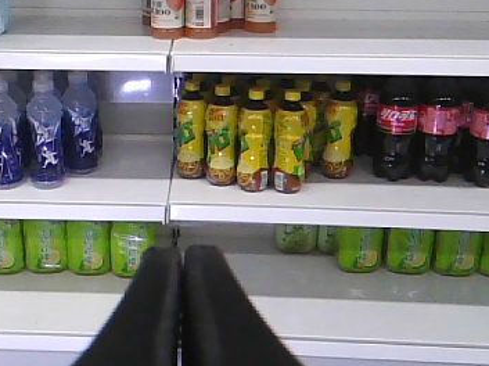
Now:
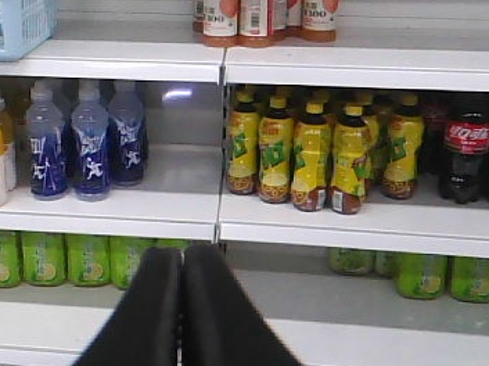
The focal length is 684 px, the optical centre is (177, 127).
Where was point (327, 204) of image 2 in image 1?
[270, 184]
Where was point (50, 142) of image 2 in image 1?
[6, 132]
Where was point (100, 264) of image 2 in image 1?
[57, 250]
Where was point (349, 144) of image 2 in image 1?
[289, 128]
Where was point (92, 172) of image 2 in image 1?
[47, 161]
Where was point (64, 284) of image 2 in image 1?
[22, 272]
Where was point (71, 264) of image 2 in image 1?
[29, 251]
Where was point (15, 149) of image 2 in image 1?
out of view
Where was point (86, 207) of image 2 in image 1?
[42, 194]
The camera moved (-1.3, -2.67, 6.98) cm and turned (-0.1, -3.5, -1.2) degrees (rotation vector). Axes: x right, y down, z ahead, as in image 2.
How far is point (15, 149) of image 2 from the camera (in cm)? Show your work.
In image 1: out of view, so can't triangulate
Estimated depth ≈ 139.5 cm
